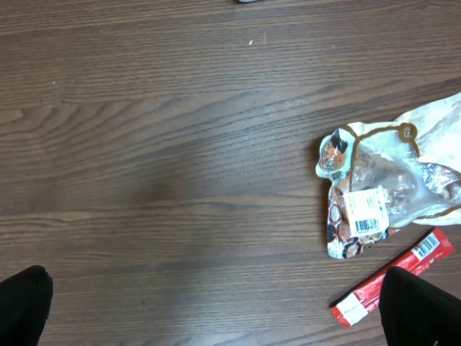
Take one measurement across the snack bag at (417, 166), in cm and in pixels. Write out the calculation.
Real size ≈ 13.3 cm
Edge pixels: (406, 112), (429, 224)
Apparent size = √((429 − 406)² + (224 − 112)²) = 114 px
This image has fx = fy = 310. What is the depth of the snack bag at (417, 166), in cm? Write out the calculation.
Distance = focal length × real size / apparent size = 310 × 13.3 / 114 = 36.2 cm
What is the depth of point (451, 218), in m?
0.354
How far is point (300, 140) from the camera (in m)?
0.364
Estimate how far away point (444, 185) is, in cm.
34.0
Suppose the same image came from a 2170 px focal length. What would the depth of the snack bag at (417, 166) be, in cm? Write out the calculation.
Distance = focal length × real size / apparent size = 2170 × 13.3 / 114 = 253.2 cm
